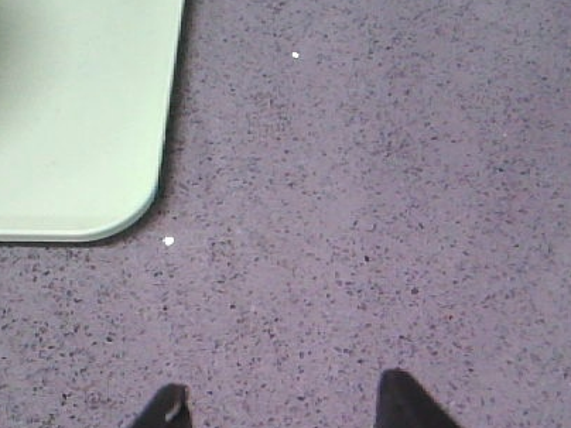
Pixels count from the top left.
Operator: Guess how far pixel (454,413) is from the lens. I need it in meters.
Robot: I'd say 0.281 m.
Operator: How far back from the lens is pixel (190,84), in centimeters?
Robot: Roughly 39.5 cm from the viewpoint.
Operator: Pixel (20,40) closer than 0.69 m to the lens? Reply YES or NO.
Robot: YES
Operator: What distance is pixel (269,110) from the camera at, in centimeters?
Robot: The camera is 38.2 cm from pixel (269,110).
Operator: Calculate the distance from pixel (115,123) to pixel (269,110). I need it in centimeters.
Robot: Best guess: 8.3 cm.
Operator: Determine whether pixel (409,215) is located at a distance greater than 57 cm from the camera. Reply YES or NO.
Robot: NO
